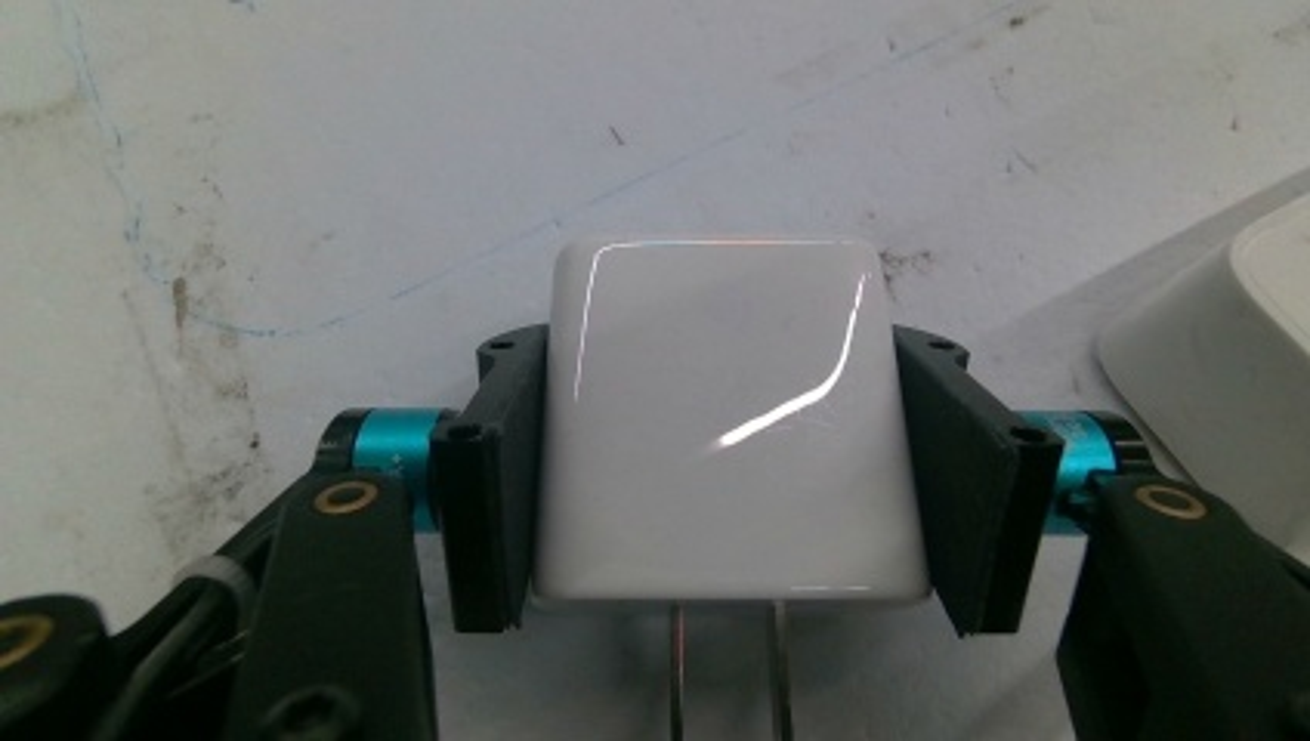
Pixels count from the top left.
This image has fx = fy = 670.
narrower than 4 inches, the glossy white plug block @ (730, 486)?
yes

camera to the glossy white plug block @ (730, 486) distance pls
3.0 inches

